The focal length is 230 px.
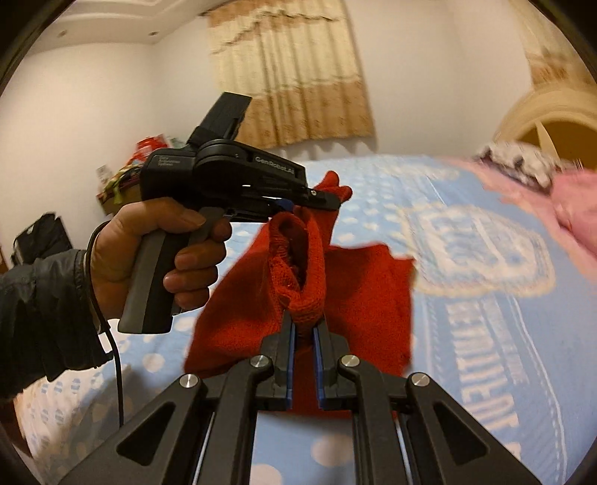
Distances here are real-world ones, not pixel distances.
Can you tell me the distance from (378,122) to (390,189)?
1.58m

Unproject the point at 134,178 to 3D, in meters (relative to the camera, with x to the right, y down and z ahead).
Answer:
(-1.317, -0.621, 1.399)

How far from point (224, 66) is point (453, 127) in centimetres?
229.8

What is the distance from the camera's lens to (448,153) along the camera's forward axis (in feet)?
5.38

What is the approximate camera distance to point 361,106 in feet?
5.38

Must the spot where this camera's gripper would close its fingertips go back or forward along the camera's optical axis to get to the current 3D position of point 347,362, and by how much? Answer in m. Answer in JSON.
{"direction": "back", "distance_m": 0.054}

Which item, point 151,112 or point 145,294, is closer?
point 145,294

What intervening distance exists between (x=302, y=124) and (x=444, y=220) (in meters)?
1.84

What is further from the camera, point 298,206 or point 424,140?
point 424,140

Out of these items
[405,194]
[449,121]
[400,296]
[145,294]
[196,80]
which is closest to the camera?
[145,294]

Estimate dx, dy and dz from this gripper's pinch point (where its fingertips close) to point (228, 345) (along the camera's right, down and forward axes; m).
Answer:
(-0.060, 0.036, 0.043)

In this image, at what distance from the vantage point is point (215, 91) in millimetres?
1859

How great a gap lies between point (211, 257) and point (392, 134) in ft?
6.96

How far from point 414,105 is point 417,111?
0.07m

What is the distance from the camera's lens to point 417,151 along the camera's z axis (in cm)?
174.2

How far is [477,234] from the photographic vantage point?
327 millimetres

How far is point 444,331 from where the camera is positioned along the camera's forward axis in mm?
191

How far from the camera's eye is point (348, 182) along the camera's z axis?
70.7 cm

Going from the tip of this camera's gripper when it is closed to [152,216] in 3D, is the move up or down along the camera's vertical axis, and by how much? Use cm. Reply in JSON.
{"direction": "up", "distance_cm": 6.3}

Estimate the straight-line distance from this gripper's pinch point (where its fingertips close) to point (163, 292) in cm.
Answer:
9.7

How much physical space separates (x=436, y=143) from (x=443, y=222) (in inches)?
72.63

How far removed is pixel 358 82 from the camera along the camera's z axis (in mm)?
1526

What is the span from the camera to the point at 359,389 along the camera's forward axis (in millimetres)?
63

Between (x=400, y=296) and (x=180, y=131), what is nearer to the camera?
(x=400, y=296)

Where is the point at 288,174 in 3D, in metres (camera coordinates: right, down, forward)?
(-0.009, -0.056, 0.151)

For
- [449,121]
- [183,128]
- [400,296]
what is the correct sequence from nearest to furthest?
1. [400,296]
2. [449,121]
3. [183,128]

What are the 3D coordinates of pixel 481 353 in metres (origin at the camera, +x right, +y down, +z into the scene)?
(0.167, 0.090, 0.150)
